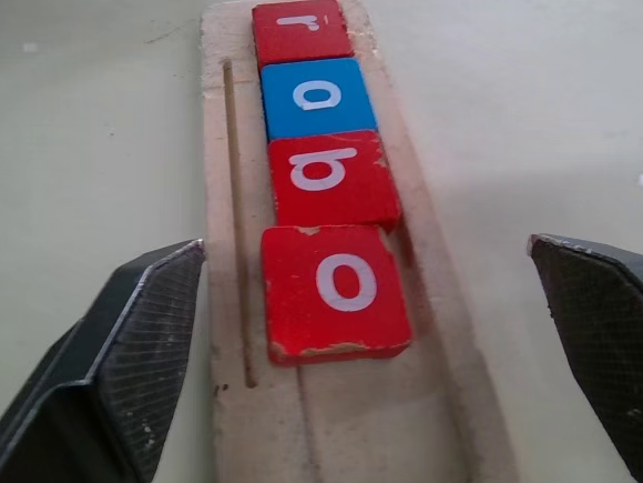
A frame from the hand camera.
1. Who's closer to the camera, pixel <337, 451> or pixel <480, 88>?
pixel <337, 451>
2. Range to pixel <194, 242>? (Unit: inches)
3.8 in
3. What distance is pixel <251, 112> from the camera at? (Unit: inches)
5.2 in
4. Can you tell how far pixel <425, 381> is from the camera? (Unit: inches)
3.9 in
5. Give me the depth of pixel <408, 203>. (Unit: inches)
4.7 in
